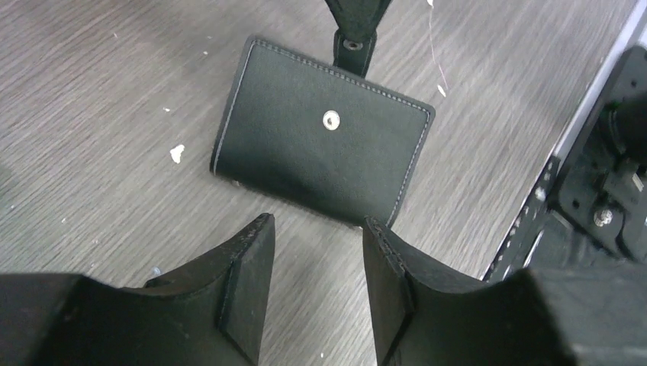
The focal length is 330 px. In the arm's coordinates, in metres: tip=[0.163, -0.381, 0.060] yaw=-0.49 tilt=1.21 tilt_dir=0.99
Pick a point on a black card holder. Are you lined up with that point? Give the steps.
Black card holder: pixel (322, 135)
Going straight down, the gripper lands at: (300, 239)
Offset right in the picture ≈ 0.004 m
Offset up in the picture ≈ 0.050 m
Picture right, in the arm's axes = (cos(yaw), sin(yaw)) = (cos(-0.49), sin(-0.49)) = (0.882, -0.471)
Picture up, in the arm's axes = (-sin(yaw), cos(yaw)) = (0.471, 0.882)
Move = offset right × picture right + offset up × picture up = 0.004 × (0.882, -0.471) + 0.050 × (0.471, 0.882) = (0.027, 0.042) m
Target = tip + move = (0.163, -0.381) + (0.027, 0.042) = (0.190, -0.339) m
Length of the move = √(0.027² + 0.042²) = 0.050 m
Lined up (within 0.02 m)? 0.050 ≥ 0.02, so no
